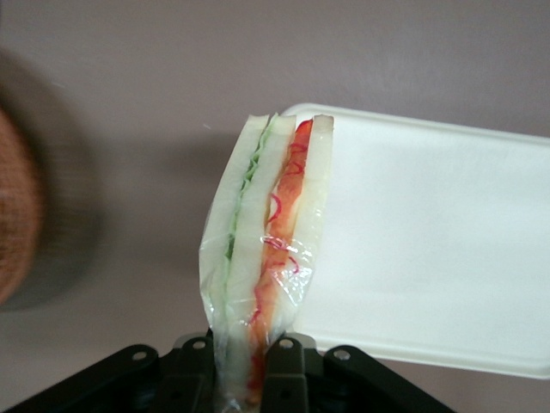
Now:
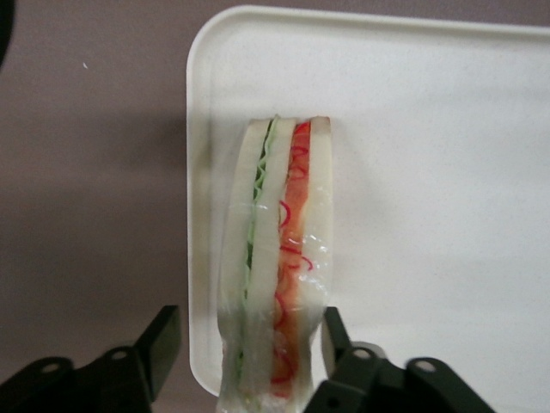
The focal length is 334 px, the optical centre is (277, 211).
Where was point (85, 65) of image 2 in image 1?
[207, 126]
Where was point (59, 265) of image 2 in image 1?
[167, 249]
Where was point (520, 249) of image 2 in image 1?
[456, 245]
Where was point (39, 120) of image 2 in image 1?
[173, 157]
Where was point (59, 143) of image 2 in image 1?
[183, 171]
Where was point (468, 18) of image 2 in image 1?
[426, 118]
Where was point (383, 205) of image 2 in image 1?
[379, 216]
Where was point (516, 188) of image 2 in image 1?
[453, 209]
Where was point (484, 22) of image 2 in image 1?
[434, 120]
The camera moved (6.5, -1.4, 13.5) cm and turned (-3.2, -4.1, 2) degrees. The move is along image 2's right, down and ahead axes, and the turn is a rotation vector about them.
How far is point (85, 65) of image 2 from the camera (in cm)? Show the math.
Match in image 1: (207, 126)
Lens distortion: small
Corrected for the turn = (207, 126) rotated by (3.2, 4.1, -2) degrees = (227, 109)
Disparity in x = 227 - 85 = 142 px
Pixels from centre = 227 - 277 = -50 px
Depth = (focal length * move right - pixels from centre * move ahead) / disparity = (334 * 6.5 - (-50) * 13.5) / 142 = (2171 - (-675)) / 142 = 2846 / 142 = 20.0 cm
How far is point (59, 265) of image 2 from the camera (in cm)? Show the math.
Match in image 1: (167, 249)
Lens distortion: small
Corrected for the turn = (167, 249) rotated by (3.2, 4.1, -2) degrees = (194, 233)
Disparity in x = 194 - 59 = 135 px
Pixels from centre = 194 - 277 = -83 px
Depth = (focal length * move right - pixels from centre * move ahead) / disparity = (334 * 6.5 - (-83) * 13.5) / 135 = (2171 - (-1120.5)) / 135 = 3291.5 / 135 = 24.4 cm
